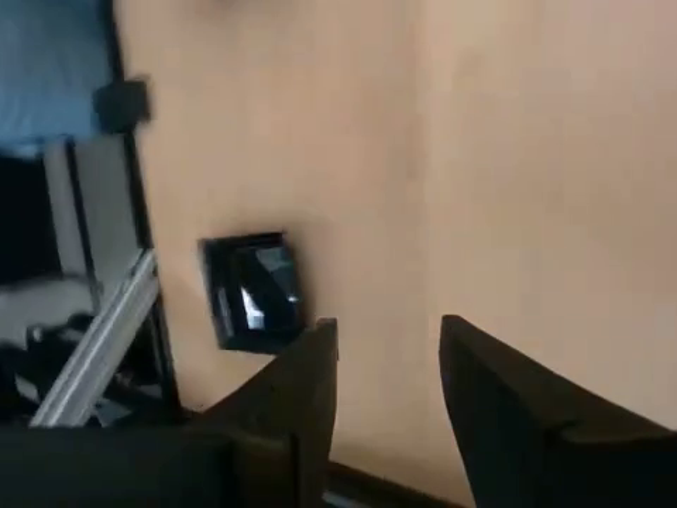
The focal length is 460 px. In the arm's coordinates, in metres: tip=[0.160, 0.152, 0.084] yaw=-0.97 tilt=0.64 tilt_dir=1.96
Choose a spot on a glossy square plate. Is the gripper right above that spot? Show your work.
Glossy square plate: pixel (255, 288)
Going straight down, the gripper lands at: (500, 263)
Error right in the image ≈ -0.116 m
Error up in the image ≈ -0.027 m
Image right, in the arm's axes = (cos(yaw), sin(yaw)) = (cos(-0.97), sin(-0.97)) = (0.565, -0.825)
Image up, in the arm's axes = (-sin(yaw), cos(yaw)) = (0.825, 0.565)
Move = error right × image right + error up × image up = -0.116 × (0.565, -0.825) + (-0.027) × (0.825, 0.565) = (-0.088, 0.080) m
New position = tip + move = (0.160, 0.152) + (-0.088, 0.080) = (0.072, 0.232) m
Distance to move = √((-0.088)² + 0.080²) = 0.119 m
Lined up (within 0.02 m)? 0.119 ≥ 0.02, so no
